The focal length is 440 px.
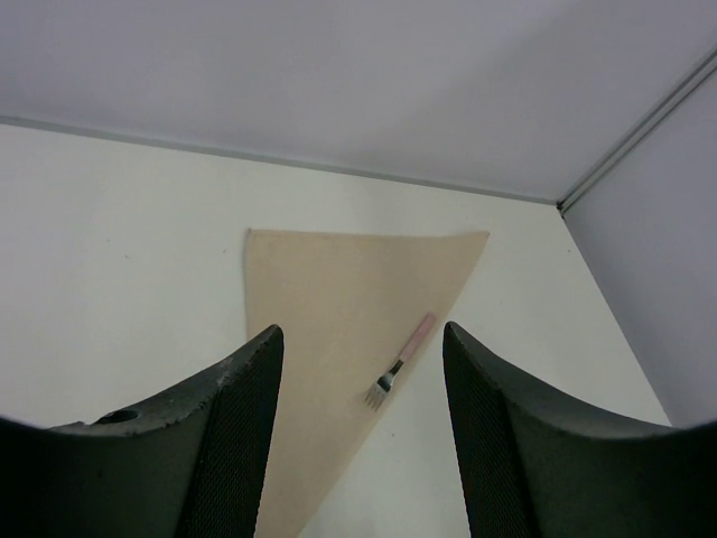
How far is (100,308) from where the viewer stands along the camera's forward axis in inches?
21.40

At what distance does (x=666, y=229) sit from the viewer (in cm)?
87.9

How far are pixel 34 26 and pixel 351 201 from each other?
50.6 centimetres

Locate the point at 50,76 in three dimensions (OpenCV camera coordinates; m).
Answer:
(-0.438, -0.271, 0.605)

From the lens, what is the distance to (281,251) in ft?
2.27

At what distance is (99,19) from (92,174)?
0.686 ft

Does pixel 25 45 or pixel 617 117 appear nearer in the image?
pixel 25 45

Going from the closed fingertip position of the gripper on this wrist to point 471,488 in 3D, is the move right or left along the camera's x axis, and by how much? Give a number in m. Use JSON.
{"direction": "right", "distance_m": 0.027}

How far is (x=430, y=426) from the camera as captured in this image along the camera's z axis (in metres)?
0.62

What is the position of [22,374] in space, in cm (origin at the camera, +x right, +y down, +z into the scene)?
(-37.4, 11.3, 47.5)

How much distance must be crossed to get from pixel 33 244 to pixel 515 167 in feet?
2.90

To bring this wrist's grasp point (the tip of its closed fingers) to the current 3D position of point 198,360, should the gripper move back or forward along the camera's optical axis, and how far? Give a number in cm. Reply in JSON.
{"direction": "forward", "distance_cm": 40.4}

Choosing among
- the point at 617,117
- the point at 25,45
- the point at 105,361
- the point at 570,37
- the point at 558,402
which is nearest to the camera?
the point at 558,402

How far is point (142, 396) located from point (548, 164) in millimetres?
905

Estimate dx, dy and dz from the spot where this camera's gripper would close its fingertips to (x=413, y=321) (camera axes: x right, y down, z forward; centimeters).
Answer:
(8.1, 6.2, 56.0)

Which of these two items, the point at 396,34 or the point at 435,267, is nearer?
the point at 396,34

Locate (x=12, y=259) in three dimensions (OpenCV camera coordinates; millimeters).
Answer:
(-435, -15, 537)

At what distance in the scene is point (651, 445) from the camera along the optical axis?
0.141 ft

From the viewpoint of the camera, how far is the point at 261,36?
618 millimetres

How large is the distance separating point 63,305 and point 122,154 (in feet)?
0.90

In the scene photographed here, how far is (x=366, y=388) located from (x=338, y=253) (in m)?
0.23

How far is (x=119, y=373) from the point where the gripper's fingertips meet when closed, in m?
0.47

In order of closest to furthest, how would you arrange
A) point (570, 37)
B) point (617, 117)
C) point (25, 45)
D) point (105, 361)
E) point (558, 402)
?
point (558, 402) → point (105, 361) → point (25, 45) → point (570, 37) → point (617, 117)

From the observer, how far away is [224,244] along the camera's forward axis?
0.66 m

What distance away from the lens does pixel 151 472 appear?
0.189 ft

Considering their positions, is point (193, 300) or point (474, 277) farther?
point (474, 277)

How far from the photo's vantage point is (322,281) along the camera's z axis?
0.69m
